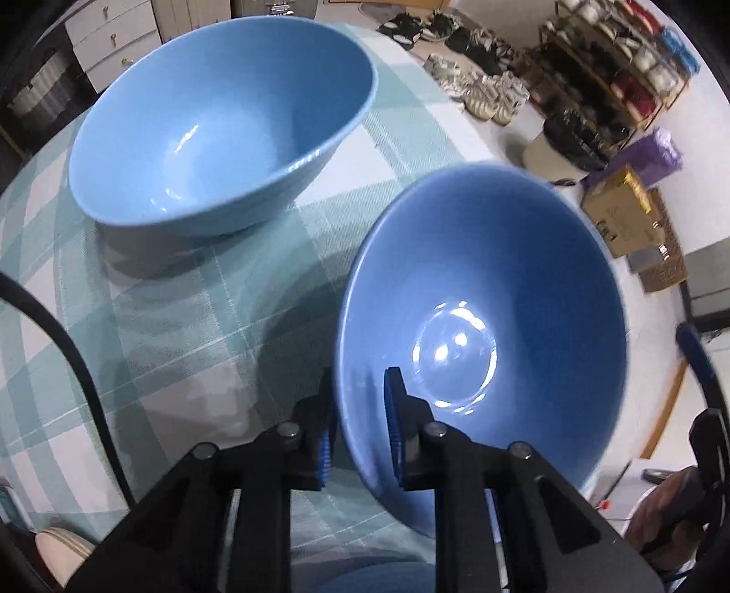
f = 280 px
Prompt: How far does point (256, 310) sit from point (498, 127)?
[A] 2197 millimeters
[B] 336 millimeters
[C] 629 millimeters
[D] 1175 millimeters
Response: [D]

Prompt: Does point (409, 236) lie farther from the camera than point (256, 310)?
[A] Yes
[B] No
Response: [B]

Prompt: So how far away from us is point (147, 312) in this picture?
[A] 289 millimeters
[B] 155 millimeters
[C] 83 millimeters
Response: [B]

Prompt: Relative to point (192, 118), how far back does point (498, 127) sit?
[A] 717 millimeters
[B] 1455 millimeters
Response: [A]

